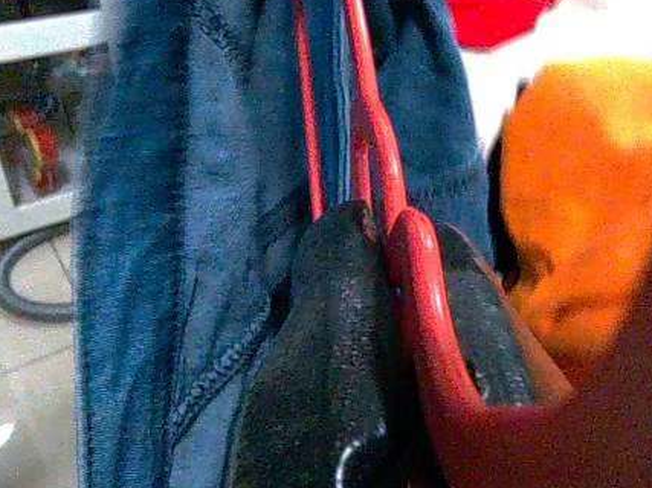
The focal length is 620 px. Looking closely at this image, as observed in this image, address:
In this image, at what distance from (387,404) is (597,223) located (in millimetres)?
248

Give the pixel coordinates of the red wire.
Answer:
(390, 171)

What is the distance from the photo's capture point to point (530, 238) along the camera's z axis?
0.305 m

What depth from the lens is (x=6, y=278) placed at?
1181 mm

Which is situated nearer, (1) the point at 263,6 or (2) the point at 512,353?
(2) the point at 512,353

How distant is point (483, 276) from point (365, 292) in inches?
0.54

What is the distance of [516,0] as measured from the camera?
52.7 centimetres

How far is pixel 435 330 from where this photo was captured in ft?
0.208

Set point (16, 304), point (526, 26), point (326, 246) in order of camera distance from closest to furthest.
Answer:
point (326, 246) < point (526, 26) < point (16, 304)

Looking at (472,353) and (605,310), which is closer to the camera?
(472,353)

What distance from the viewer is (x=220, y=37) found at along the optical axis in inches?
6.76

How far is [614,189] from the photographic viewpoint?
272 millimetres

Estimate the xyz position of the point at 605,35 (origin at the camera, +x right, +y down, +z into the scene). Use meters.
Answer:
(0.242, -0.181, 0.520)

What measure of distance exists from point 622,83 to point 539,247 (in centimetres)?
9.0

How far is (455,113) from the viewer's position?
18.9cm

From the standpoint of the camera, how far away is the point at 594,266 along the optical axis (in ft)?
0.872

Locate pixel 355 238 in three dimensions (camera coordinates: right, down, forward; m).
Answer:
(0.004, -0.001, 0.080)

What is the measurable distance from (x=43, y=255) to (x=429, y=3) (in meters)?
1.228
